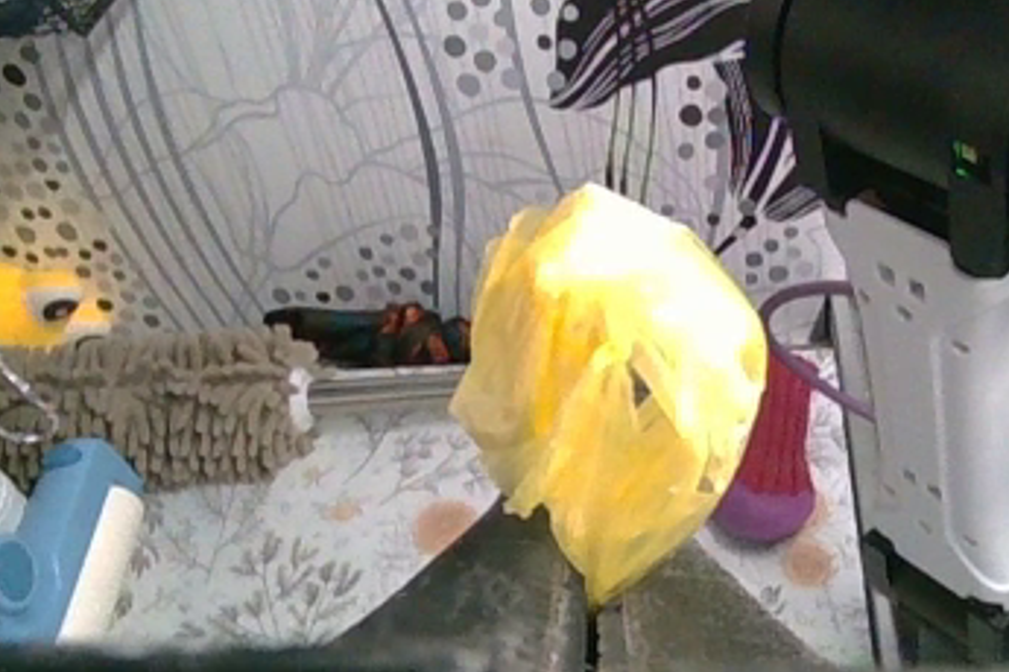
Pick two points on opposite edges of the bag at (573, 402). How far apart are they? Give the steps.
Real size ≈ 3.0 cm
Endpoints: (489, 477), (724, 270)
Size in the image = √((724 − 489)² + (477 − 270)²) = 313 px
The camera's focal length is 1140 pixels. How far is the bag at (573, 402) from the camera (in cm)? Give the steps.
Distance = focal length × real size / size in the image = 1140 × 3.0 / 313 = 10.9 cm
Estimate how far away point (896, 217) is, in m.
0.303
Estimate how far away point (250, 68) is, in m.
0.726
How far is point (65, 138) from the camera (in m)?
0.771
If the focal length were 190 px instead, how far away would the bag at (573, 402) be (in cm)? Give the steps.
Distance = focal length × real size / size in the image = 190 × 3.0 / 313 = 1.8 cm
